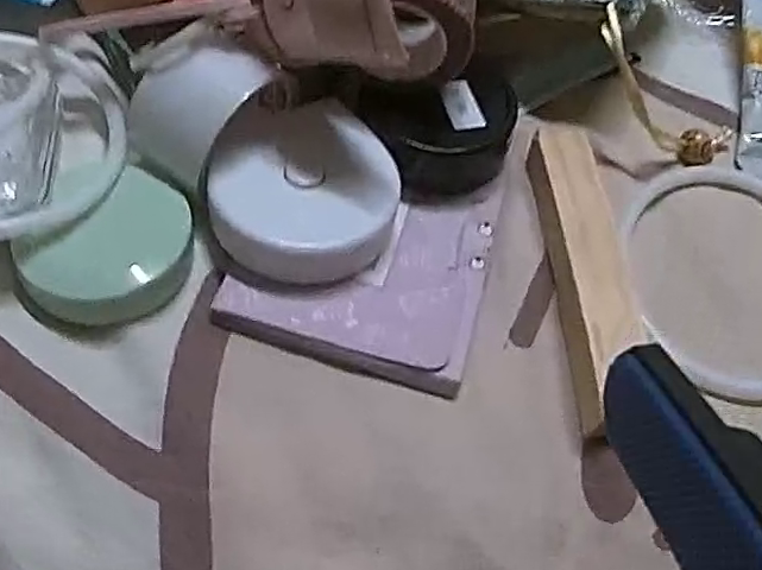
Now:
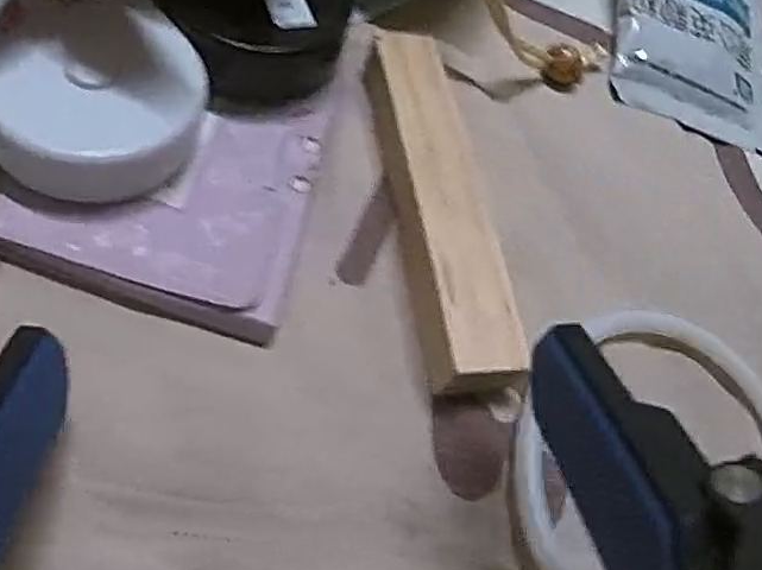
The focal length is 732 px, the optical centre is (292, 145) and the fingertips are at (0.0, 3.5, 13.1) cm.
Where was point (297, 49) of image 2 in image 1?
[473, 148]
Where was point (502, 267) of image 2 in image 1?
[643, 330]
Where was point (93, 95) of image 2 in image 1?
[307, 194]
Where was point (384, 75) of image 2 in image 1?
[544, 164]
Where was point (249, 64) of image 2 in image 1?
[432, 162]
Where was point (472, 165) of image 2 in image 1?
[618, 242]
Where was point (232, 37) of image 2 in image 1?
[419, 140]
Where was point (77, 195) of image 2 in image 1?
[297, 278]
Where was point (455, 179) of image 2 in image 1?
[605, 255]
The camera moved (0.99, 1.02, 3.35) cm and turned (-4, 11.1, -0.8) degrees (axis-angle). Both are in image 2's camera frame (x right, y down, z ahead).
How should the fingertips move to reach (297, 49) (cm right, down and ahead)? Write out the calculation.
In image 1: (473, 148)
Lens distortion: small
Without the rotation = (473, 148) rotated by (4, -11.1, 0.8) degrees = (328, 99)
Shift in y = 99 - 49 = 50 px
Pixels from centre = 99 - 145 = -46 px
Depth = (focal length * move down - pixels from centre * move ahead) / shift = (732 * 1.02 - (-46) * 3.35) / 50 = (746.64 - (-154.1)) / 50 = 900.74 / 50 = 18.0 cm
Right of the camera = (x - centre x) * depth / focal length = (297 - 292) * 18.0 / 732 = 0.1 cm
Down from the camera = (y - centre y) * depth / focal length = (49 - 145) * 18.0 / 732 = -2.4 cm
Offset = (right, down, depth) - fingertips = (0.1, -2.4, 18.0) - (0.0, 3.5, 13.1) = (0.1, -5.9, 4.9) cm
Would closing now pinch that exact spot? no
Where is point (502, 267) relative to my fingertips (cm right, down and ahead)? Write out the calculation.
In image 1: (643, 330)
Lens distortion: too large to triangulate
Estimated depth ≈ 14.8 cm
Right of the camera ≈ 4.4 cm
Down from the camera ≈ 2.6 cm
Offset = (right, down, depth) - fingertips = (4.4, 2.6, 14.8) - (0.0, 3.5, 13.1) = (4.4, -0.9, 1.7) cm
Would closing now pinch that exact spot? no
